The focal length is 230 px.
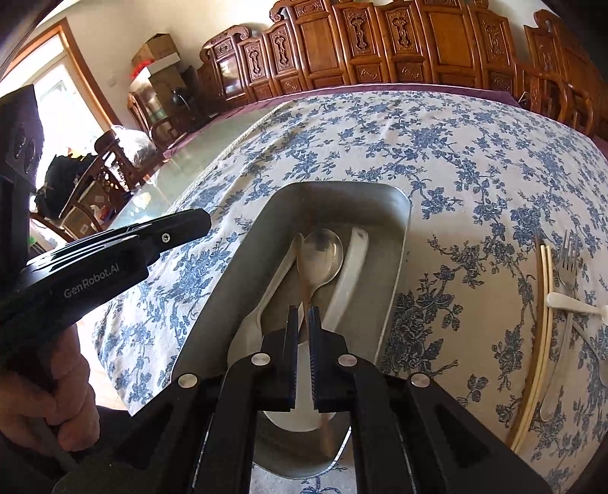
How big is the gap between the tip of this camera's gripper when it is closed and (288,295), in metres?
0.073

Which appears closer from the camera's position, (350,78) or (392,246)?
(392,246)

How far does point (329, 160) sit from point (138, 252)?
0.296 metres

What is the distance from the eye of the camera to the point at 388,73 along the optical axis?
0.847m

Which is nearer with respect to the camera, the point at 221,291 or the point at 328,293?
the point at 221,291

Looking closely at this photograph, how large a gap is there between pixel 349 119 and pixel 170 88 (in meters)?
1.752

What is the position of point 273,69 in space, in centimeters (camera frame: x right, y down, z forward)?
(-17.8, -115.4, 110.0)

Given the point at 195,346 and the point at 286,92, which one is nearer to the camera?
the point at 195,346

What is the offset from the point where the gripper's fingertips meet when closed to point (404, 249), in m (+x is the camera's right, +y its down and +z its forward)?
(0.061, -0.041, 0.005)

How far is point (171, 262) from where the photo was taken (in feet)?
0.968

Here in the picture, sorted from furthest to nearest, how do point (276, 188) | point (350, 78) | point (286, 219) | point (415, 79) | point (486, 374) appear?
1. point (350, 78)
2. point (415, 79)
3. point (276, 188)
4. point (286, 219)
5. point (486, 374)

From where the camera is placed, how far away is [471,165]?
226 millimetres

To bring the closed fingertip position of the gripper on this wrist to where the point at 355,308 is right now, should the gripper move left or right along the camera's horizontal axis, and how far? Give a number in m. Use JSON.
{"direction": "right", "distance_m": 0.040}

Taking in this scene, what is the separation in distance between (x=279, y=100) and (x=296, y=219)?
1.243 m

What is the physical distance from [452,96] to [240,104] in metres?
1.463

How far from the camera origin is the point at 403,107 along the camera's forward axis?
0.381 meters

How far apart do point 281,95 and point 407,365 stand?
1548mm

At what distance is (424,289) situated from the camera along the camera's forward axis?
16.7cm

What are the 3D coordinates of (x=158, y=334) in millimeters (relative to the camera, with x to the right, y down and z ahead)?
(-167, 90, 224)

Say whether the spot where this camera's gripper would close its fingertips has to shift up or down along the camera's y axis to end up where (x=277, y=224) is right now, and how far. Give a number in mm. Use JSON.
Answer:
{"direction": "up", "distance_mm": 66}

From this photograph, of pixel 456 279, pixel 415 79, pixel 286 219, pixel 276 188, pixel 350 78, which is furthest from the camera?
pixel 350 78

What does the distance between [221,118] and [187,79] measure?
68.2 centimetres

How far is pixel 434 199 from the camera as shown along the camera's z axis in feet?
0.707

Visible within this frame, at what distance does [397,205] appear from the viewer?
17.3 centimetres

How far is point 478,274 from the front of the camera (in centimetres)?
15.5

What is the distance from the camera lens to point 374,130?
34.2 cm

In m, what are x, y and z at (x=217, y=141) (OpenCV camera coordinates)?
(-0.242, -0.326, 0.576)
